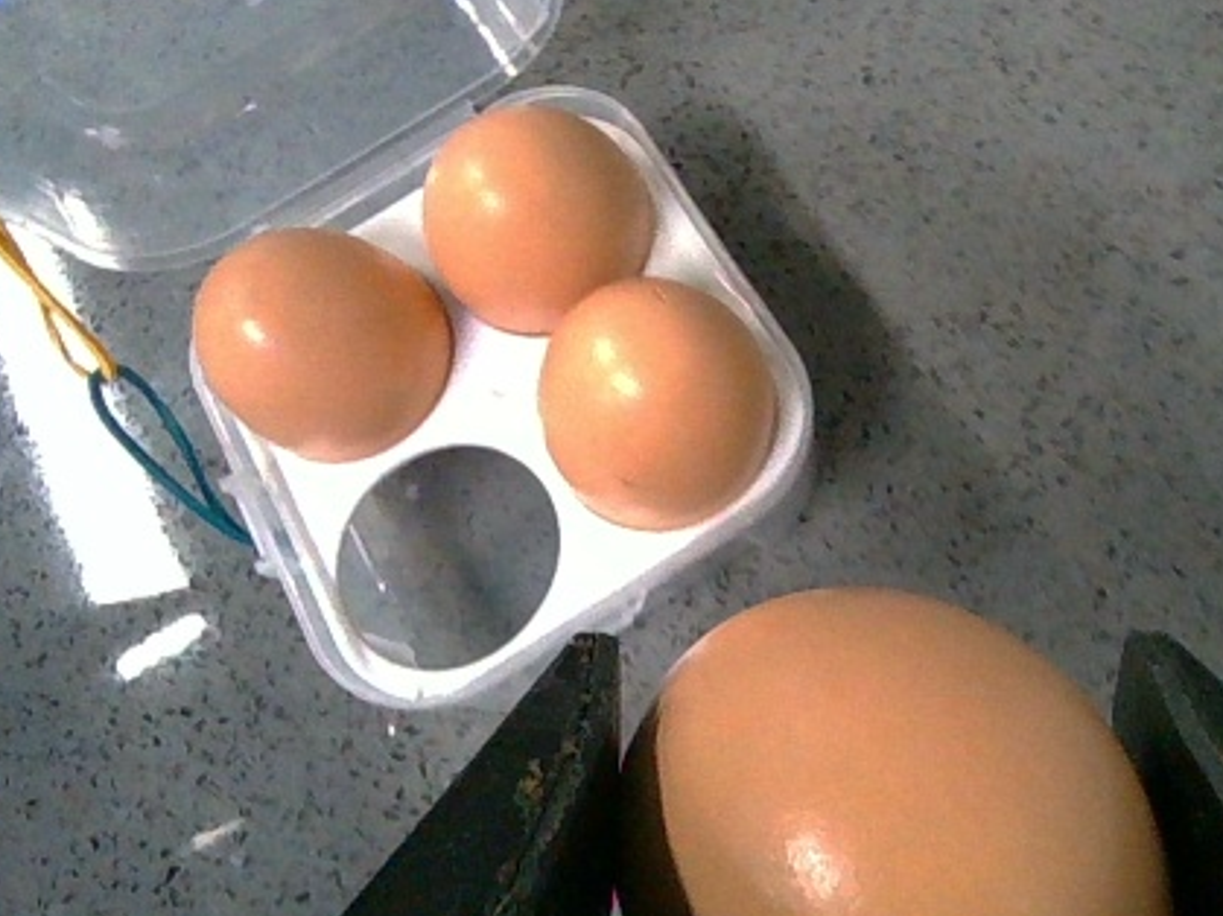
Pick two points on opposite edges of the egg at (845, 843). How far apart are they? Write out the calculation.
Actual size ≈ 3.9 cm
Opposite edges: (623, 843), (1160, 843)
Size in pixels = 1160 - 623 = 537 px
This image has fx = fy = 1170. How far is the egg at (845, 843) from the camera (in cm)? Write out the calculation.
Distance = focal length * actual size / size in pixels = 1170 * 3.9 / 537 = 8.5 cm
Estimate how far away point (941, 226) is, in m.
0.254
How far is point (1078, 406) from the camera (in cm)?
23.5
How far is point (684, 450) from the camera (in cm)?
18.9
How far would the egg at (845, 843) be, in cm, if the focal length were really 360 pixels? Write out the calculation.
Distance = focal length * actual size / size in pixels = 360 * 3.9 / 537 = 2.6 cm
